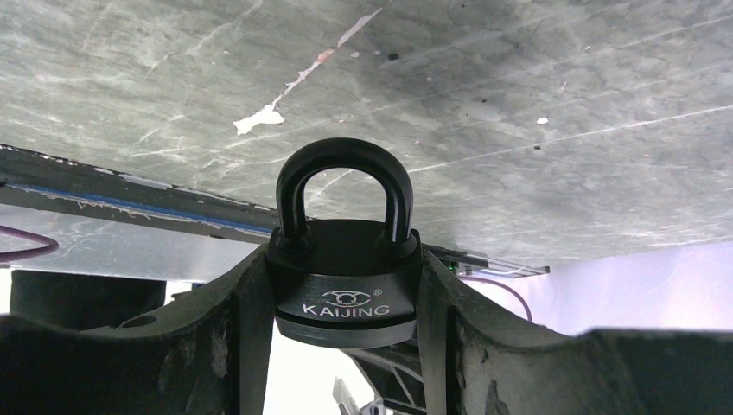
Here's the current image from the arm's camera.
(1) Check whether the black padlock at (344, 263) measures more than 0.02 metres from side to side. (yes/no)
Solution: yes
